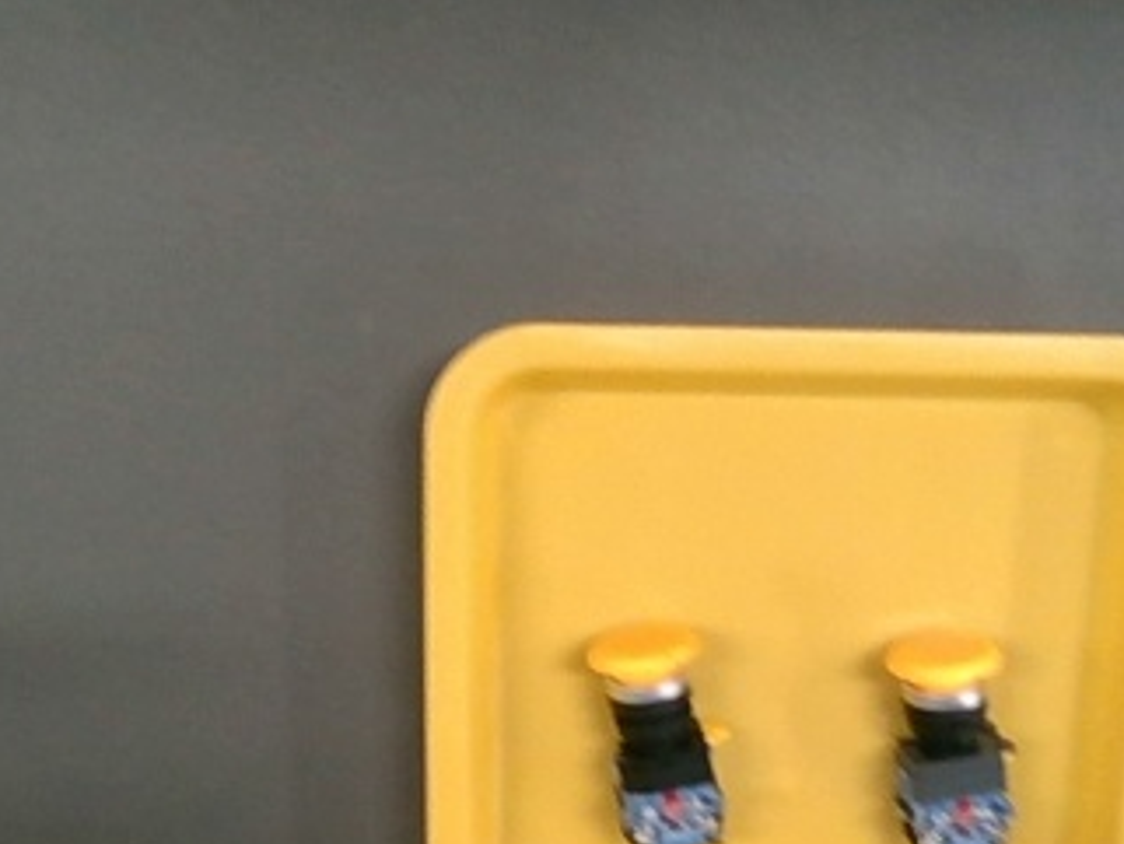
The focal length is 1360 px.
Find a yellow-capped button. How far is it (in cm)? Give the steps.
Pixel: (936, 663)
Endpoints: (884, 663), (999, 663)
Apparent span = 999 - 884 = 115 px
Physical span ≈ 3.9 cm
Depth = focal length * physical span / apparent span = 1360 * 3.9 / 115 = 46.1 cm
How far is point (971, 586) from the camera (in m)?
0.495
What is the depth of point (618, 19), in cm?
44.9
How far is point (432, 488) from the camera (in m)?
0.452
